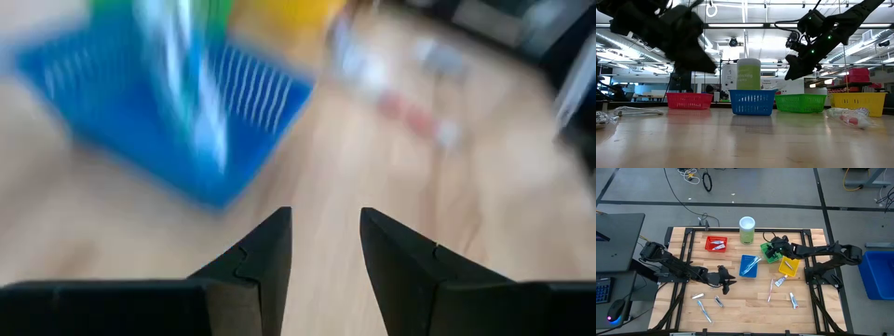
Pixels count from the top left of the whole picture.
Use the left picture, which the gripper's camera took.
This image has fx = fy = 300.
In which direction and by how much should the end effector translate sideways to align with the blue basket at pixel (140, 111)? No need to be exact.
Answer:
left: 14 cm
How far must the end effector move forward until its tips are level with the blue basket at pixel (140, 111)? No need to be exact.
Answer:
14 cm
